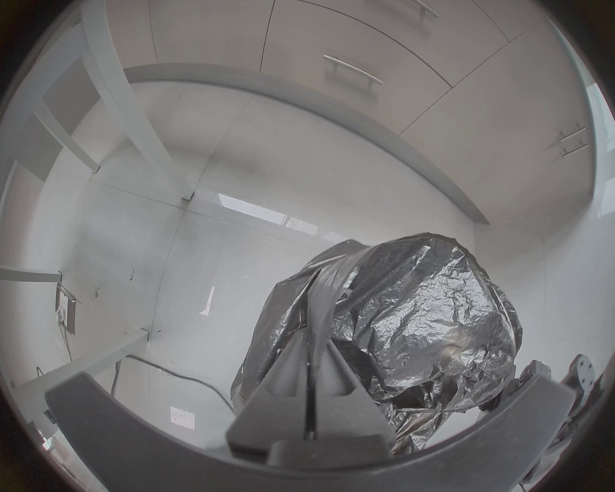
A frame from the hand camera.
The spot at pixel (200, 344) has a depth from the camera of 11 inches.
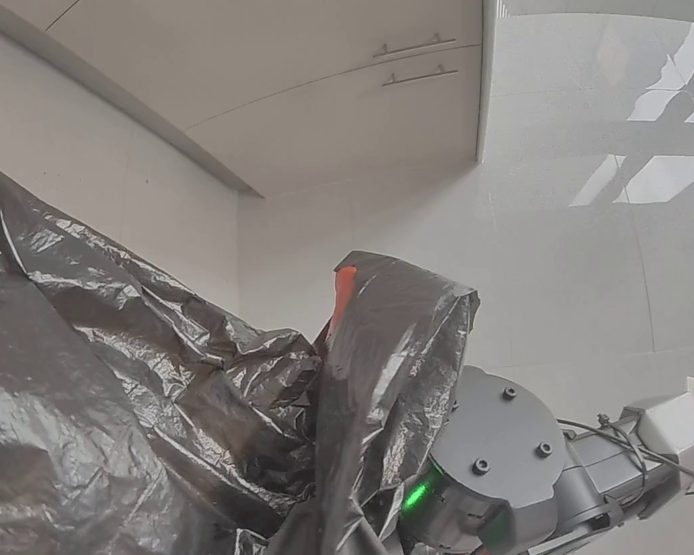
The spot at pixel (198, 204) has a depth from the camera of 38 inches.
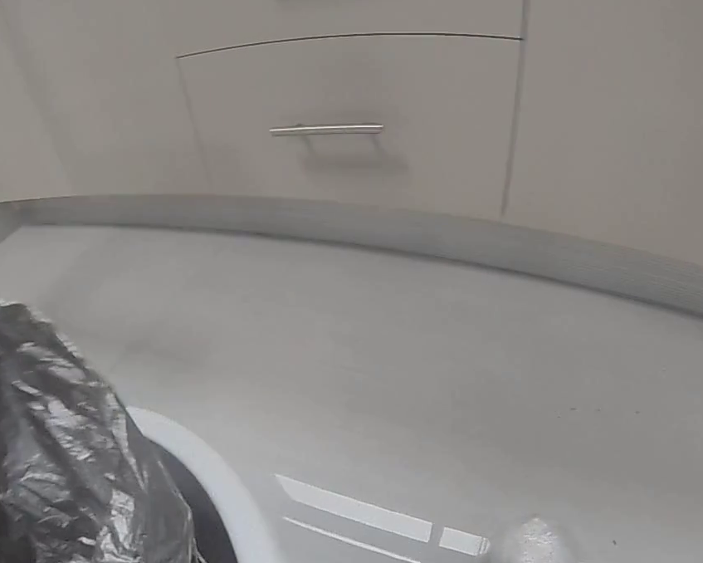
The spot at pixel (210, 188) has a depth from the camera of 28 inches.
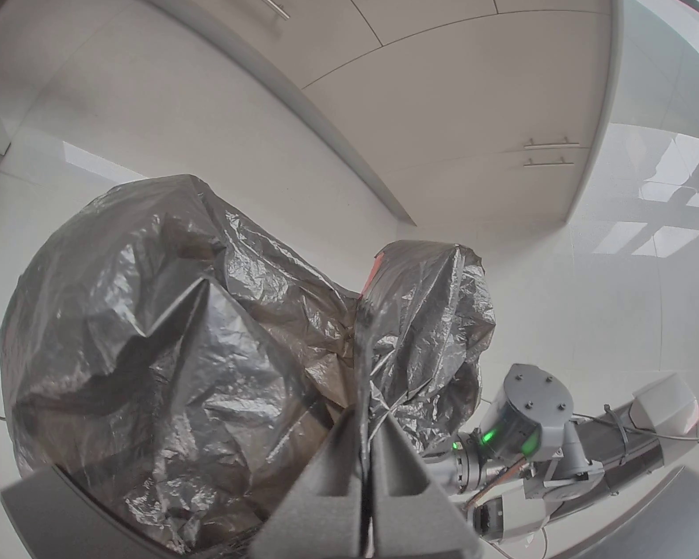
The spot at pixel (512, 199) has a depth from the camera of 27 inches.
